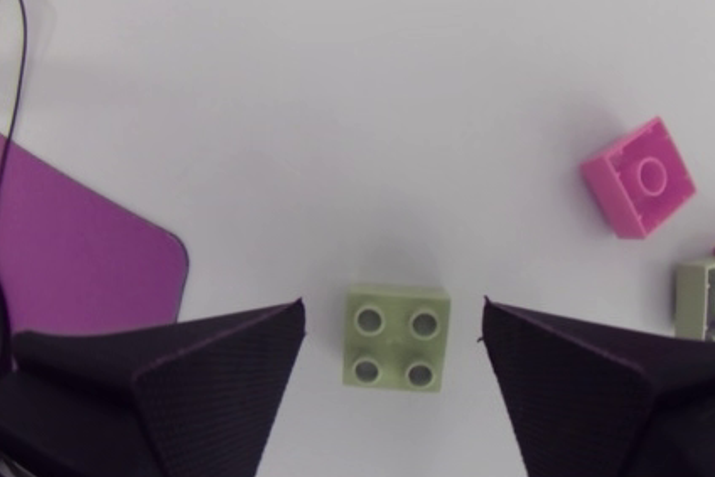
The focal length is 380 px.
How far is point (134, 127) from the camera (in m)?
0.141
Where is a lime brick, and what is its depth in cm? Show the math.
Position in the image: (397, 337)
Opposite edges: (347, 333), (448, 341)
Apparent size = √((448 − 347)² + (341 − 333)²) = 101 px
Physical size ≈ 3.1 cm
Depth = focal length × physical size / apparent size = 380 × 3.1 / 101 = 11.7 cm
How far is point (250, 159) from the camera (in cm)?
13.7
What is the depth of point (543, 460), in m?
0.064
